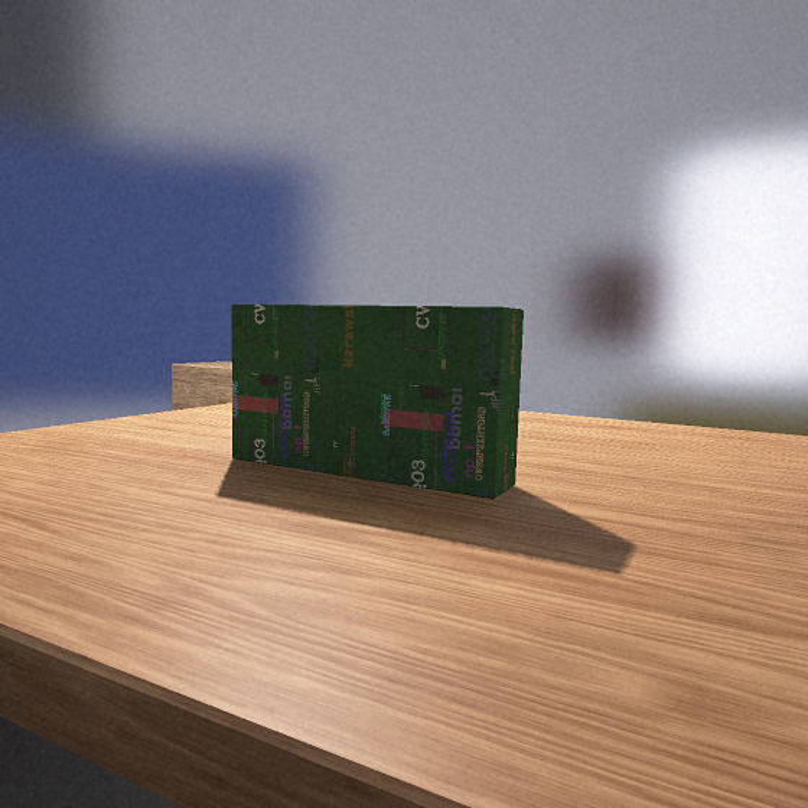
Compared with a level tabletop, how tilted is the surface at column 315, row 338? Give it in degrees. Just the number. 90
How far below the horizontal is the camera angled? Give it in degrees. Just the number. 7
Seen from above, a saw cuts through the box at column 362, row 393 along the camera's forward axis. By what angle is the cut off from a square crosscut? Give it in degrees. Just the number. 28
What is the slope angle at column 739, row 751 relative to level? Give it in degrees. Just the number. 0
